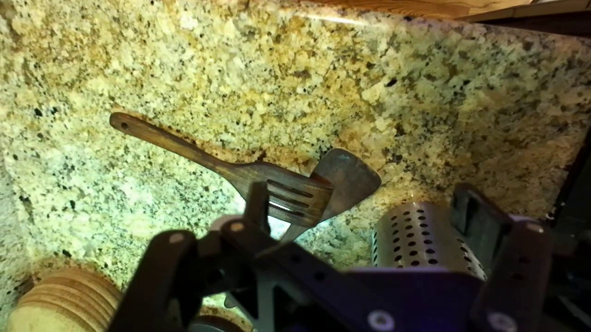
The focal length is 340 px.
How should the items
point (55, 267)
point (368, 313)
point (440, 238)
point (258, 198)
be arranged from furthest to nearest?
1. point (55, 267)
2. point (440, 238)
3. point (258, 198)
4. point (368, 313)

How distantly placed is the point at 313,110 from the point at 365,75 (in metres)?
0.07

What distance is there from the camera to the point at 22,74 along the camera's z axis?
1.447 feet

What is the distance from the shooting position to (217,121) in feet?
1.38

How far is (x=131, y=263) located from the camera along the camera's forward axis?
55.3 cm

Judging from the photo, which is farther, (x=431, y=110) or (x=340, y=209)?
(x=340, y=209)

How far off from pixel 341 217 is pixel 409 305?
0.36m

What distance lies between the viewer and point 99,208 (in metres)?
0.52

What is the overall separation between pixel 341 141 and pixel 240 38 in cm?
16.2

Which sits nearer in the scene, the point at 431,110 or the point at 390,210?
the point at 431,110

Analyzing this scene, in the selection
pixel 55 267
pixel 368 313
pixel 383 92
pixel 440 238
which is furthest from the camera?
pixel 55 267

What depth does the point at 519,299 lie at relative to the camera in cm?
7.4

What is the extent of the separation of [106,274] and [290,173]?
40.0 cm

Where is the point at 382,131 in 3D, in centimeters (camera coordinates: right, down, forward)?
(9.6, -4.0, 38.5)

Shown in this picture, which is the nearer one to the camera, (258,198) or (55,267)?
(258,198)

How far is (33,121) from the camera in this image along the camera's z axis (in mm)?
469

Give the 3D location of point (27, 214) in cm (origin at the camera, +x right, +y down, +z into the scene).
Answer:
(-44.4, 7.9, 55.8)

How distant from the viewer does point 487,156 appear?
0.37m

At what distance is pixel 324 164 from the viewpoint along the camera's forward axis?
39.5cm

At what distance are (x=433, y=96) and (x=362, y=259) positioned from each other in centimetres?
23.1

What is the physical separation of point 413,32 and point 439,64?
42 millimetres

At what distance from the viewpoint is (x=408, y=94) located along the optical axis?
0.36m

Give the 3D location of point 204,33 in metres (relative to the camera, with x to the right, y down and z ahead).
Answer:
(-0.103, -0.148, 0.378)
